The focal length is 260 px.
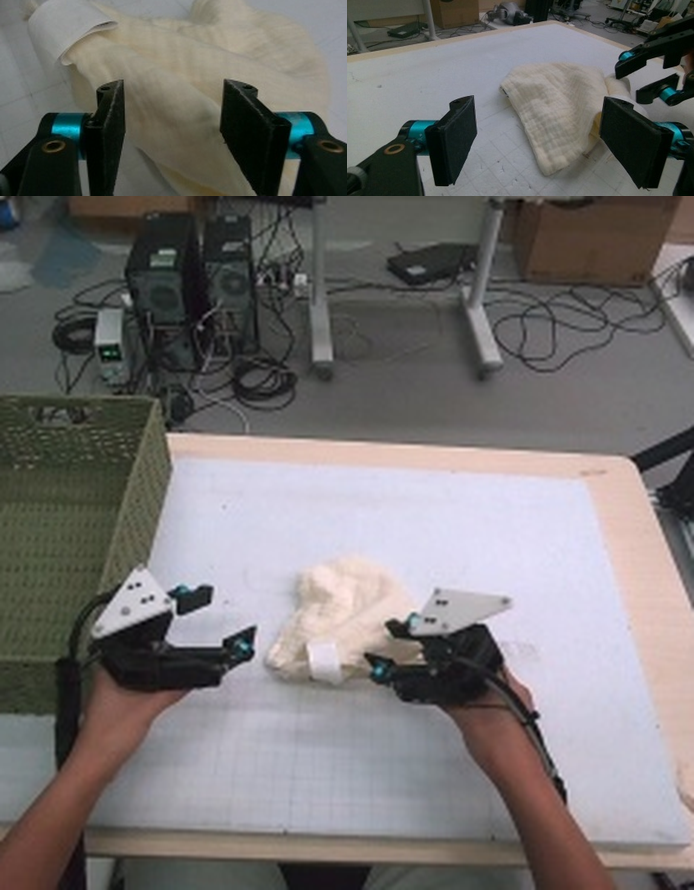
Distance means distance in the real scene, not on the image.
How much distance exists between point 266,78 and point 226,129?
4.5cm

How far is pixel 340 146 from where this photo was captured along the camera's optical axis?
0.069 meters

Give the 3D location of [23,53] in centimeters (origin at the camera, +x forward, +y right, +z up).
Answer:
(18.5, -11.4, 3.4)

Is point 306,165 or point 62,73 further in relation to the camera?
point 62,73

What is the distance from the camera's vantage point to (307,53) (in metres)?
0.176

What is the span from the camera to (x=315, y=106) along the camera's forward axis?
0.135 meters

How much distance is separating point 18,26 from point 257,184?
21.2 cm

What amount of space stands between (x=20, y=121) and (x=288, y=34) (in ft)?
0.617

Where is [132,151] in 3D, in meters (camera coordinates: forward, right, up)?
(0.155, -0.025, -0.032)

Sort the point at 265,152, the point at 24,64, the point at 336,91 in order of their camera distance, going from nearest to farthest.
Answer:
the point at 265,152 → the point at 24,64 → the point at 336,91

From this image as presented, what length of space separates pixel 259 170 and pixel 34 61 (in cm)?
17.2

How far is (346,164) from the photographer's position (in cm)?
6.3

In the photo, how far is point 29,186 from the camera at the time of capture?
0.051 m

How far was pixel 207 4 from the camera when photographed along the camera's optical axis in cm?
20.2

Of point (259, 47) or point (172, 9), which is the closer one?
point (259, 47)

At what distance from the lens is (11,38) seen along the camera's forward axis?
0.191 meters

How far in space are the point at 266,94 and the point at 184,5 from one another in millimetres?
152

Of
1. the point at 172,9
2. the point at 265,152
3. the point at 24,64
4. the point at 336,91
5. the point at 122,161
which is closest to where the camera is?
the point at 265,152

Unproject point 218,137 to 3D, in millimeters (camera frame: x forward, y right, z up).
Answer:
(102, 17, -15)

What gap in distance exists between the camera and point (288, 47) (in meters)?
0.179

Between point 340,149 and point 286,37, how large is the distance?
0.135 meters

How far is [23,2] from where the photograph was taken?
21.7 cm

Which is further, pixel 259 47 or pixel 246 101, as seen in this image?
pixel 259 47
